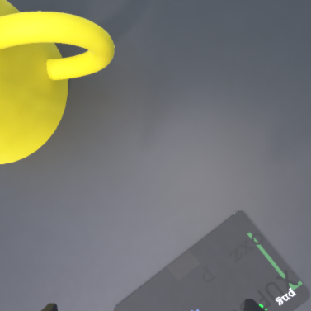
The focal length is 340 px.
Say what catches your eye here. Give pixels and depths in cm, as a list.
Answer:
- mug (13,81): 13.5 cm
- card (221,277): 17.2 cm

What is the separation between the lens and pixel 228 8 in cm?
17.6

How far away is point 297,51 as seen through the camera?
171 millimetres

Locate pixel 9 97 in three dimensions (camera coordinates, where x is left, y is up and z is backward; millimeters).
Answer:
(57, 23, -136)

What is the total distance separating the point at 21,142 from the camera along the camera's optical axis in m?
0.165

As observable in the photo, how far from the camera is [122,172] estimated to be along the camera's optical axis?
181 mm

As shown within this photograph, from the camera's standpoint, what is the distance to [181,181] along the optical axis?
17.7 cm

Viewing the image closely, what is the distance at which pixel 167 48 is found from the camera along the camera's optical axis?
0.590 ft

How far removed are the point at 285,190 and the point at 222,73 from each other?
0.067 meters

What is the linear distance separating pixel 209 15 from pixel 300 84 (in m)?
0.058

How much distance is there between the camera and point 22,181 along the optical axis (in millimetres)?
189

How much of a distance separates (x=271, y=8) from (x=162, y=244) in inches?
5.20

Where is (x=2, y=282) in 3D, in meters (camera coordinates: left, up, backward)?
(0.084, -0.070, -0.189)

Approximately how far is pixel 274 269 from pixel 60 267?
4.36 inches

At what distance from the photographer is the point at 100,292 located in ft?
0.596
